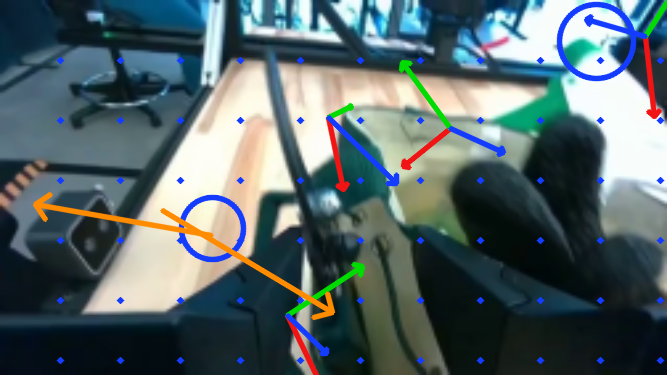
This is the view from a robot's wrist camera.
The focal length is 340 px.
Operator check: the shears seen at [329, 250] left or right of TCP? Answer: Left, judging by the image.
